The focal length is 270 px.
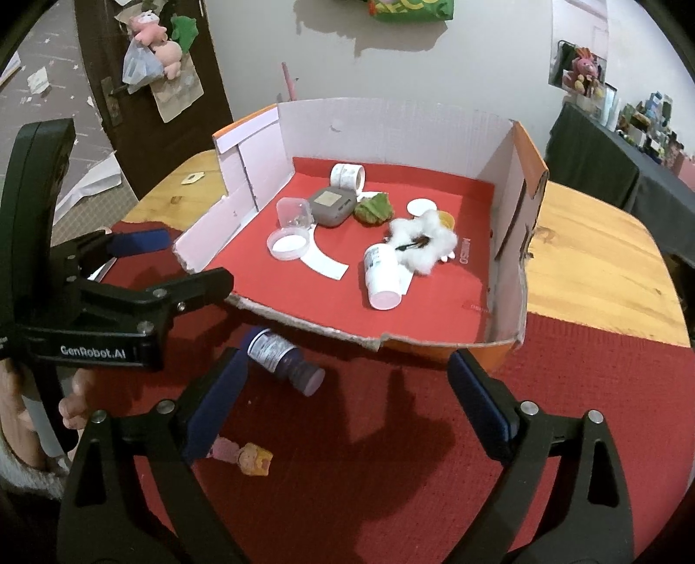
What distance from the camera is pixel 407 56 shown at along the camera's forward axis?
0.860 m

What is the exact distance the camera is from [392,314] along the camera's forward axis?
0.191 m

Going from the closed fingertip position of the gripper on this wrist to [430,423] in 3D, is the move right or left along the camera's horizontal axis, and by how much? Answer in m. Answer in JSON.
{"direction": "right", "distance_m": 0.052}

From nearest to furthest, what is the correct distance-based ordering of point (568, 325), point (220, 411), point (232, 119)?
point (220, 411) → point (568, 325) → point (232, 119)

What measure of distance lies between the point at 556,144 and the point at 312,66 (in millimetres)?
1220

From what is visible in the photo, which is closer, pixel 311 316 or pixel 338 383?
pixel 338 383

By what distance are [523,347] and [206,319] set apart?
0.864 feet

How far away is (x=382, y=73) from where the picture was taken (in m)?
0.963

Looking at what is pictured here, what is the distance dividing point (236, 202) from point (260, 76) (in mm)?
1397

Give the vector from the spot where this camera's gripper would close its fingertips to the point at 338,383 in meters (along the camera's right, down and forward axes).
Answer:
(-0.006, 0.035, 0.041)

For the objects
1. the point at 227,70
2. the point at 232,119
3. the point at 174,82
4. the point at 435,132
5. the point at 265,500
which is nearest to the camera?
the point at 265,500

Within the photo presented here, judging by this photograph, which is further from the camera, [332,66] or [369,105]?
[332,66]

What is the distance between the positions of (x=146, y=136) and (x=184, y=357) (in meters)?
1.324

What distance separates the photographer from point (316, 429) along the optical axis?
0.150 meters

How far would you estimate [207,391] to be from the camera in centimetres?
7.4

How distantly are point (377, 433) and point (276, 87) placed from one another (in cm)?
159.7

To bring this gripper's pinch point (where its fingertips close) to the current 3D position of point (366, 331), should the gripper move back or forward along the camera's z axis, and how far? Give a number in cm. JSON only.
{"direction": "forward", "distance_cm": 5.5}

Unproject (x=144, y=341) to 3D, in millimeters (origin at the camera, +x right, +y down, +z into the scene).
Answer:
(-72, 23, 74)

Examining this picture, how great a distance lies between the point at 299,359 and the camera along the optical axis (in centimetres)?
16.6

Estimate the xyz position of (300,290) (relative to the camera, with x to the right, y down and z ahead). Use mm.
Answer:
(-36, 11, 216)

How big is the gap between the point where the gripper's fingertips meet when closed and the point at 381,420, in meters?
0.062

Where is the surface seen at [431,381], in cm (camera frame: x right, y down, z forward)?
(5.7, 6.9, 16.3)

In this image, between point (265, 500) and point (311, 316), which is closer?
point (265, 500)

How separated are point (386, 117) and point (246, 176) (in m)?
0.169

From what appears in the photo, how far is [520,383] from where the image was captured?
0.149 meters

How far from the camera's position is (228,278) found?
140 mm

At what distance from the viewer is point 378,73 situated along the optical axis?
3.193ft
